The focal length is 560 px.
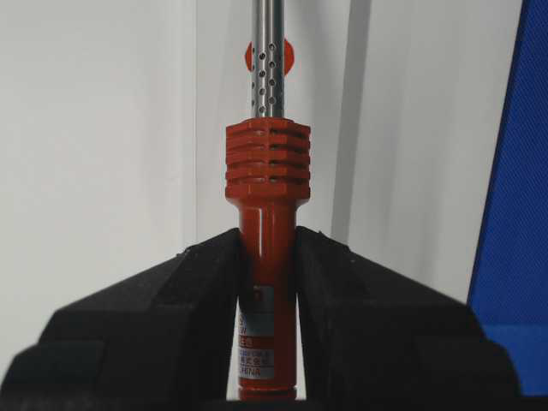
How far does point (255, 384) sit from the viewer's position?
14.5cm

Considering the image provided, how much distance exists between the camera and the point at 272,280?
147mm

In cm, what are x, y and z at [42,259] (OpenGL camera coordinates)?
(-9.9, -2.0, -24.2)

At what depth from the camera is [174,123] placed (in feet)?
0.767

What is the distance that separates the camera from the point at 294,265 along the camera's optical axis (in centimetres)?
15.0

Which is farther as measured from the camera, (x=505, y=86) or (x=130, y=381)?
(x=505, y=86)

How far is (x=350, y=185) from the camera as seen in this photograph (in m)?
0.255

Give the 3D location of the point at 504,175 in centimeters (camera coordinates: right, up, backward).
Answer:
(11.3, 1.8, -26.7)

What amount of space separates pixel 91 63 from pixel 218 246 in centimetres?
13.1

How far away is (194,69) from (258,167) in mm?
100

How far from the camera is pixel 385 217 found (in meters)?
0.263

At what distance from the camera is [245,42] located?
0.747 feet

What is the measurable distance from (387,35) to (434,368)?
19.5 cm

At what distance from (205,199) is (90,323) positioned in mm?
172

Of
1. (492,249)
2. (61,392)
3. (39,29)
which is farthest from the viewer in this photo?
(492,249)

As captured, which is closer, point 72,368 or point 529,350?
point 72,368

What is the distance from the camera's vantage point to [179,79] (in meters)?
0.229
